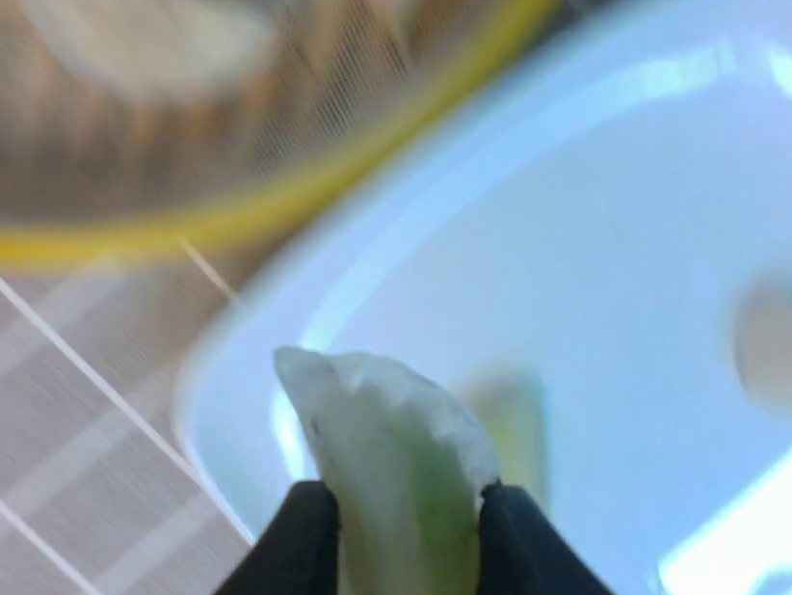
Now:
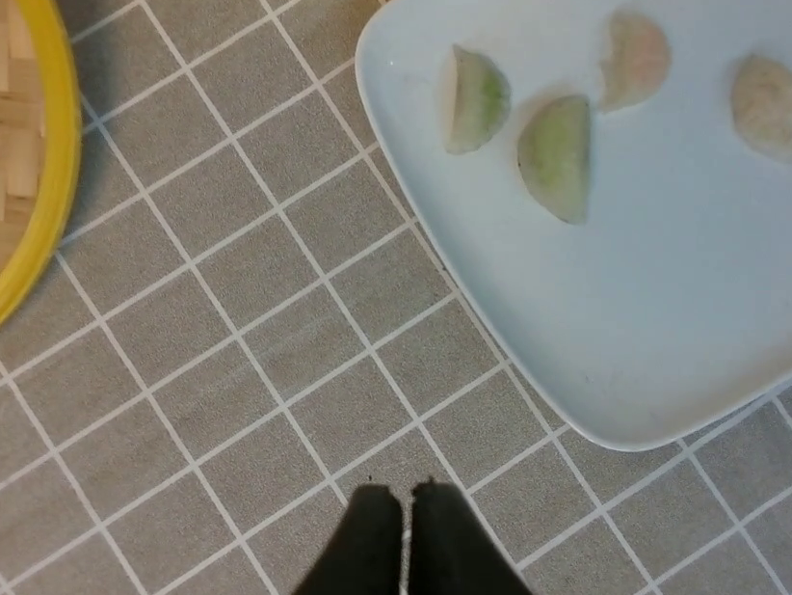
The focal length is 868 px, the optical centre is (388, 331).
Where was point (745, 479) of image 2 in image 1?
out of view
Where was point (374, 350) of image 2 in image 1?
out of view
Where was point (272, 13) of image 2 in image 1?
[41, 324]
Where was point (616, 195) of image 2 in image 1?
[595, 508]
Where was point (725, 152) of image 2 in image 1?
[737, 420]
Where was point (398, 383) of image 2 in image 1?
out of view
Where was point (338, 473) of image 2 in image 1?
out of view
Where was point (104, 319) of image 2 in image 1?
out of view
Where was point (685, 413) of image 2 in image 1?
out of view
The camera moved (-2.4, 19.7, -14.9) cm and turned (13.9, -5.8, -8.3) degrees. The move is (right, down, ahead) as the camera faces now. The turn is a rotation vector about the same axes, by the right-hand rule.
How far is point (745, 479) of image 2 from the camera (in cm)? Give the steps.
Same point in image 1: out of view, so can't triangulate
Depth by eye ≈ 39.7 cm
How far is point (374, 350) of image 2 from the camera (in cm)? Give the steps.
Same point in image 1: out of view, so can't triangulate
Depth by eye ≈ 39.6 cm
